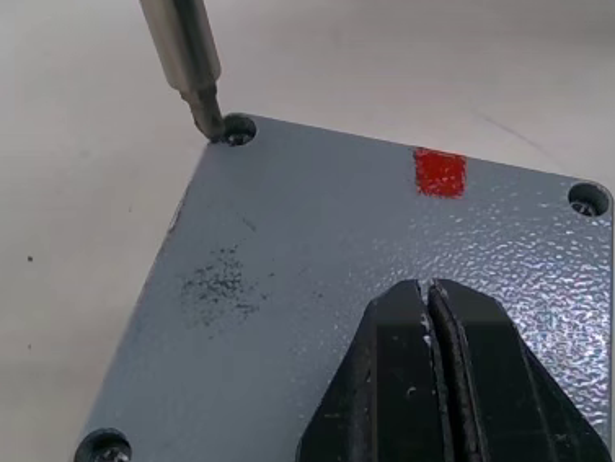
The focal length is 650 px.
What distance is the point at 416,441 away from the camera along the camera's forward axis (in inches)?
2.43

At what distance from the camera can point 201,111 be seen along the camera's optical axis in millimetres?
127

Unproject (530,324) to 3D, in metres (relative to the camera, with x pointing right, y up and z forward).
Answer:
(0.036, -0.015, 0.099)

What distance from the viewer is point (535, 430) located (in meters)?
0.06

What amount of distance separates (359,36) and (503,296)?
12.6 centimetres

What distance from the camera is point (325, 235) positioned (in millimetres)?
110

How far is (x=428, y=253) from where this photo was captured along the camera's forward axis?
108mm

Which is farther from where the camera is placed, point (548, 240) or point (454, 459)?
point (548, 240)

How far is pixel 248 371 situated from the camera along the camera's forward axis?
0.10 metres

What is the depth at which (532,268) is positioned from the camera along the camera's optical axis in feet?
0.34

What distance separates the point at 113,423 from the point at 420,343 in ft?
0.15

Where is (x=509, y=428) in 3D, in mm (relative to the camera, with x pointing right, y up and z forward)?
(20, -20, 62)

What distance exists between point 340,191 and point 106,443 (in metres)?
0.06

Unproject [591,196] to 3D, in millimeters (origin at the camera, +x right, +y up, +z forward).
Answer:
(53, 6, 116)

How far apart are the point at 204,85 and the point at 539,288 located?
0.233ft

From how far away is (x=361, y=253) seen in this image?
0.354 ft

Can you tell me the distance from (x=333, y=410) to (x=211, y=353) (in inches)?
1.21

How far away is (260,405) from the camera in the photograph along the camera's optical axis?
94mm

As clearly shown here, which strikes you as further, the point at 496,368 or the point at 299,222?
the point at 299,222

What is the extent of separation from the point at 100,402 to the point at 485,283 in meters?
0.06
